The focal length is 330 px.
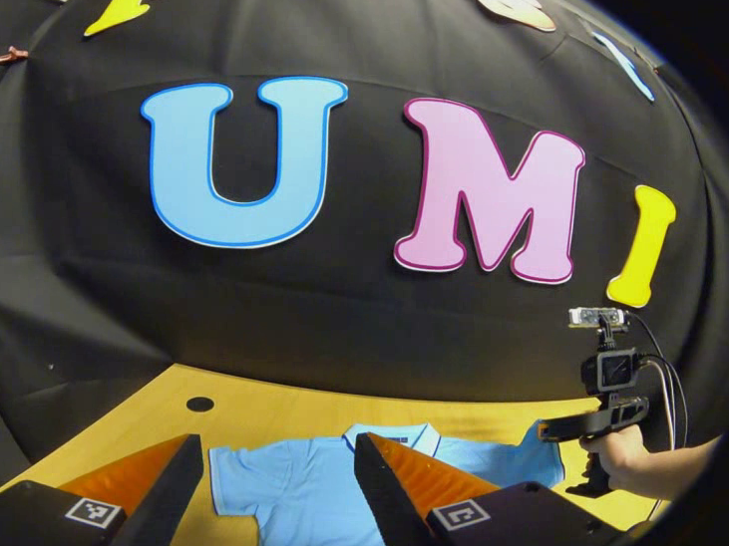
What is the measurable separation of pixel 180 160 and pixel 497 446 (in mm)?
771

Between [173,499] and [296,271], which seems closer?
[173,499]

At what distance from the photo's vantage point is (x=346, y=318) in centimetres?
53.3

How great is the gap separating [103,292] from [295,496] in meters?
0.549

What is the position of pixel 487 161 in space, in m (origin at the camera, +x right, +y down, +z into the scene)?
(0.202, -0.196, 0.452)

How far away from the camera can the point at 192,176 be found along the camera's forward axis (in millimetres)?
422

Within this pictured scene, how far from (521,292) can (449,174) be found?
25.8 centimetres

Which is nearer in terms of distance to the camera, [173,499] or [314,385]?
[173,499]

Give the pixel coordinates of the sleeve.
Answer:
(528, 464)

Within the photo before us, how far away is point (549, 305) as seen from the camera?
1.759 ft

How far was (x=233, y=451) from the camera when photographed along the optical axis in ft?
1.241

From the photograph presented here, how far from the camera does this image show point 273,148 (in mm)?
426

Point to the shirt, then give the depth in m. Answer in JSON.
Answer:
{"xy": [313, 519], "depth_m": 0.277}

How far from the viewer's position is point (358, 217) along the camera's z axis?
0.470 meters

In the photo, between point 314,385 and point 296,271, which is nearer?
point 296,271

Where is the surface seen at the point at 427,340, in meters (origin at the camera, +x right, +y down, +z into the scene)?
(0.116, 0.132, 0.554)

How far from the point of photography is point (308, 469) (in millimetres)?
376

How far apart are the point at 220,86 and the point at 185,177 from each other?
186 mm

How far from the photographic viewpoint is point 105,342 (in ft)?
1.594
